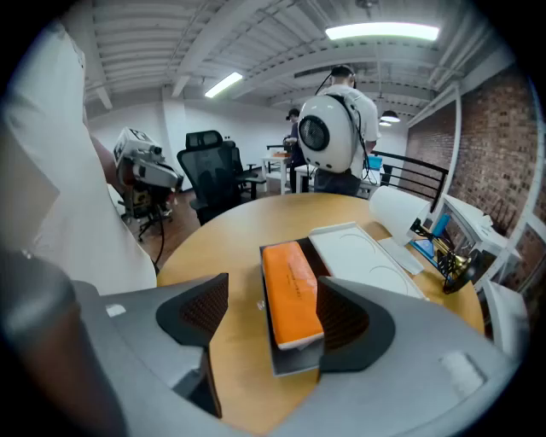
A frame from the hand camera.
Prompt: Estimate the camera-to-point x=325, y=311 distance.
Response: 69 mm

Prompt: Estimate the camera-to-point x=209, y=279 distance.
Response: 73 mm

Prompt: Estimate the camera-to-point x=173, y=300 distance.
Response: 43 mm

